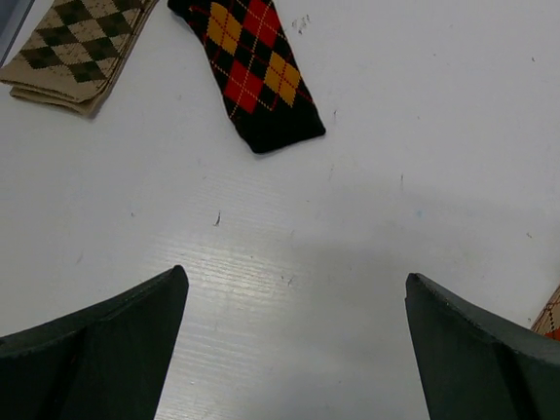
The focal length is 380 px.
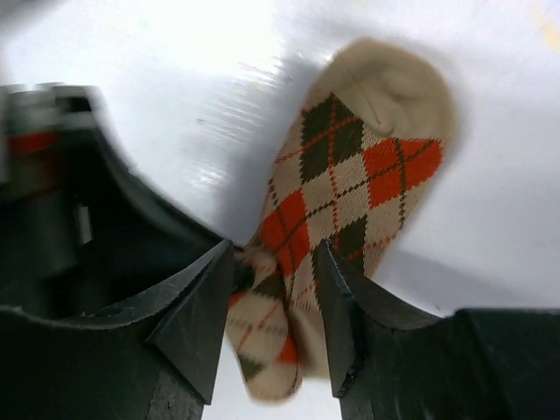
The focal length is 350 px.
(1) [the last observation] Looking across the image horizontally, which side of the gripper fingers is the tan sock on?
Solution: right
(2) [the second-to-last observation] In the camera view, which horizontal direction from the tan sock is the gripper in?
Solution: right
